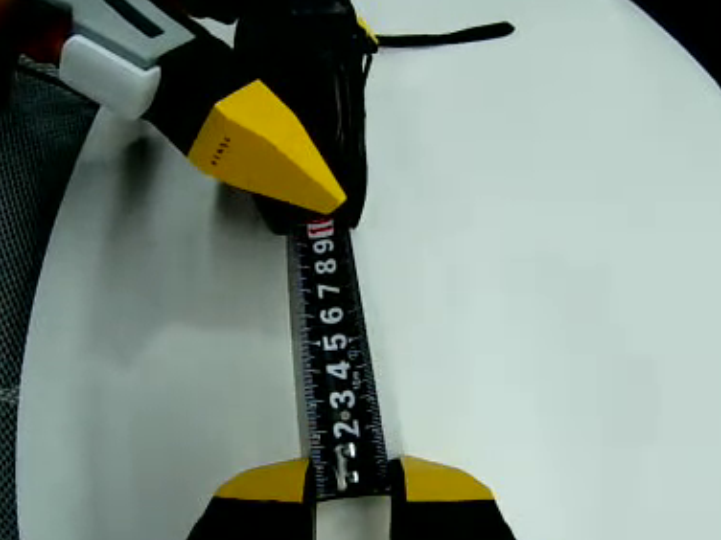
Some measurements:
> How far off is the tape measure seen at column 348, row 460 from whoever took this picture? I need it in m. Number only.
0.107
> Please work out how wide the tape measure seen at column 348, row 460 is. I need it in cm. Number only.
2.3
